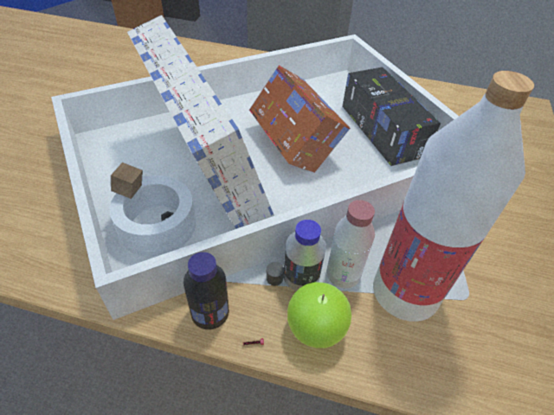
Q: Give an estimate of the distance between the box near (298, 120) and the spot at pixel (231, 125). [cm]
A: 22.6
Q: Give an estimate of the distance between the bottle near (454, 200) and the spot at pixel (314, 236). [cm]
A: 16.5
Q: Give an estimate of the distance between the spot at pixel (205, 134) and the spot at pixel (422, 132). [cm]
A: 39.2
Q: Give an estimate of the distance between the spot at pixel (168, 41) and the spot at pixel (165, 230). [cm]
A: 26.0
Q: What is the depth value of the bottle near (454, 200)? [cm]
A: 36.9
